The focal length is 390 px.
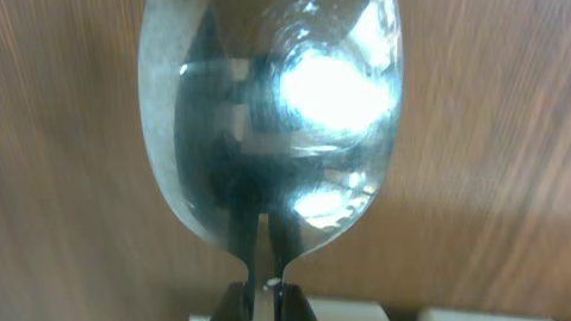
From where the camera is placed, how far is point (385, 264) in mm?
229

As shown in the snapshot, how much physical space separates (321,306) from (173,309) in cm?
10.3

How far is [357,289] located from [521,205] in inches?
3.99

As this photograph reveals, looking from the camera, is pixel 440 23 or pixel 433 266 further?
pixel 433 266

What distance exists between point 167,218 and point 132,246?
3.5 centimetres

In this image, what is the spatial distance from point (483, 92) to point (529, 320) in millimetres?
150

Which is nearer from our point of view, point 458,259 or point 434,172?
point 434,172

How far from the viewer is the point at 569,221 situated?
20.7 cm

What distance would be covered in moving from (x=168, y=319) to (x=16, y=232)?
0.383 ft

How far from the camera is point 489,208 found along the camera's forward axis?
20.7cm

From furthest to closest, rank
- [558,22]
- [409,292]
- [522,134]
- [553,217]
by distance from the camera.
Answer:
[409,292], [553,217], [522,134], [558,22]

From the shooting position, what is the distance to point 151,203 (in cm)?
22.2

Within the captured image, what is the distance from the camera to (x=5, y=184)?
0.22 m

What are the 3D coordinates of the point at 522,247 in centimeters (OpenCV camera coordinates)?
(12.9, 4.7, 21.7)

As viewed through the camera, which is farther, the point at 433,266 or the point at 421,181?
the point at 433,266

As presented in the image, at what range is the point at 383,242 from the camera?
0.729 ft

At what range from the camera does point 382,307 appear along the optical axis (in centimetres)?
24.5

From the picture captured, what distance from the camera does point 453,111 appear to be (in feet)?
0.60

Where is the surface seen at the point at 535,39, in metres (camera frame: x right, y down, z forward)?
(0.105, -0.051, 0.167)

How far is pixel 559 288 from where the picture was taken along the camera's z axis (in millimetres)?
228

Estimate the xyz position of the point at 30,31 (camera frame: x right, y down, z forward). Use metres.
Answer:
(-0.124, -0.063, 0.180)

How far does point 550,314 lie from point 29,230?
0.33m

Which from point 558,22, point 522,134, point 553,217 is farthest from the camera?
point 553,217
